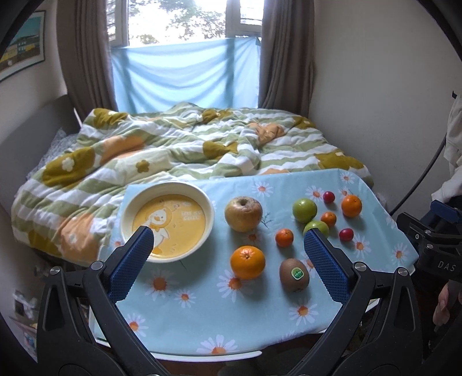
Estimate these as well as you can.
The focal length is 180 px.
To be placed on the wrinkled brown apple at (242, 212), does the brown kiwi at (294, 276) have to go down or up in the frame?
Up.
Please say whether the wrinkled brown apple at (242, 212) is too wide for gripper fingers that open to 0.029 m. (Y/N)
Y.
